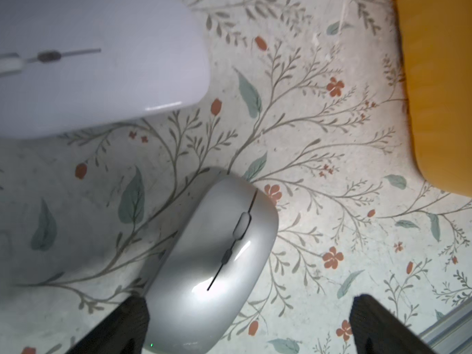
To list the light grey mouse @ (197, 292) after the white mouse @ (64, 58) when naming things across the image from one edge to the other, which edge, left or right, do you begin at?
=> left
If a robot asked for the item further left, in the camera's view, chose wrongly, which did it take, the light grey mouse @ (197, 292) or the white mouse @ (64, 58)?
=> the light grey mouse
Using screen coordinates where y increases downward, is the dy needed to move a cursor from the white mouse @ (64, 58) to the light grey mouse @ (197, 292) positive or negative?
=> positive
